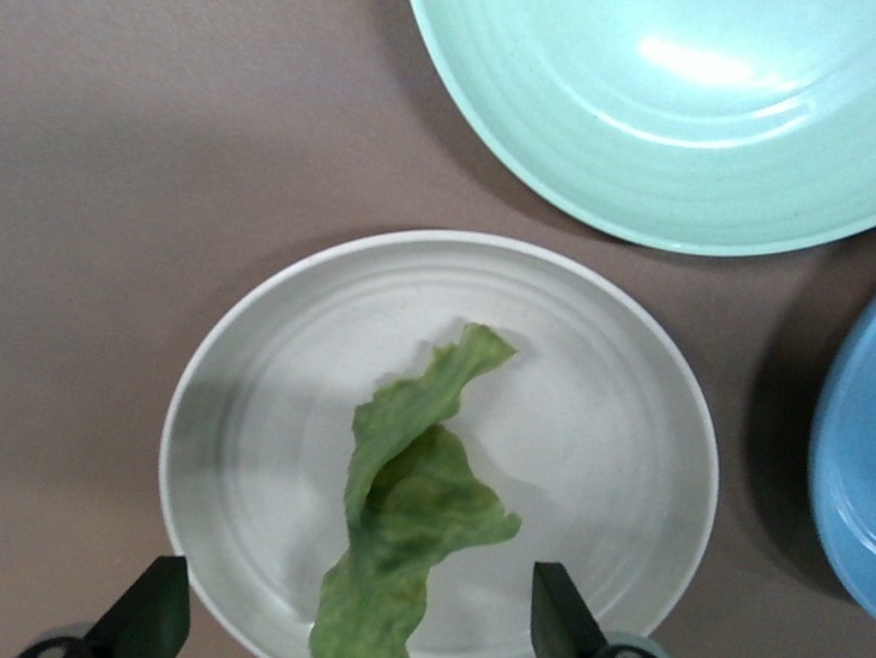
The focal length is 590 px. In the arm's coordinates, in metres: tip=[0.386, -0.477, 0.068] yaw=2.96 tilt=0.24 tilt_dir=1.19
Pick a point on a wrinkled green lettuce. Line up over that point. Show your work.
Wrinkled green lettuce: pixel (418, 506)
Spot straight below the gripper: (372, 518)
Gap right in the picture ~ 0.016 m
Gap up in the picture ~ 0.003 m
Picture right, in the arm's axes = (cos(yaw), sin(yaw)) = (cos(2.96), sin(2.96)) = (-0.984, 0.181)
Picture up, in the arm's axes = (-sin(yaw), cos(yaw)) = (-0.181, -0.984)
Move = gap right * picture right + gap up * picture up = 0.016 * (-0.984, 0.181) + 0.003 * (-0.181, -0.984) = (-0.016, 0.000) m
Target = tip + move = (0.386, -0.477) + (-0.016, 0.000) = (0.370, -0.477) m
Distance to move = sqrt((-0.016)**2 + 0.000**2) = 0.016 m
Lined up to begin with (within 0.02 m)? 0.016 < 0.02, so yes
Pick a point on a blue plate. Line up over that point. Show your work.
Blue plate: pixel (843, 430)
Spot straight below the gripper: (372, 518)
Gap right in the picture ~ 0.166 m
Gap up in the picture ~ 0.023 m
Picture right, in the arm's axes = (cos(yaw), sin(yaw)) = (cos(2.96), sin(2.96)) = (-0.984, 0.181)
Picture up, in the arm's axes = (-sin(yaw), cos(yaw)) = (-0.181, -0.984)
Move = gap right * picture right + gap up * picture up = 0.166 * (-0.984, 0.181) + 0.023 * (-0.181, -0.984) = (-0.168, 0.007) m
Target = tip + move = (0.386, -0.477) + (-0.168, 0.007) = (0.218, -0.470) m
Distance to move = sqrt((-0.168)**2 + 0.007**2) = 0.168 m
Lined up to begin with (within 0.02 m)? 0.168 >= 0.02, so no
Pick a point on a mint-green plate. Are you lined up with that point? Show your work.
Mint-green plate: pixel (686, 127)
Spot straight below the gripper: (372, 518)
Gap right in the picture ~ 0.098 m
Gap up in the picture ~ 0.123 m
Picture right, in the arm's axes = (cos(yaw), sin(yaw)) = (cos(2.96), sin(2.96)) = (-0.984, 0.181)
Picture up, in the arm's axes = (-sin(yaw), cos(yaw)) = (-0.181, -0.984)
Move = gap right * picture right + gap up * picture up = 0.098 * (-0.984, 0.181) + 0.123 * (-0.181, -0.984) = (-0.119, -0.103) m
Target = tip + move = (0.386, -0.477) + (-0.119, -0.103) = (0.267, -0.580) m
Distance to move = sqrt((-0.119)**2 + (-0.103)**2) = 0.157 m
Lined up (within 0.02 m)? 0.157 >= 0.02, so no
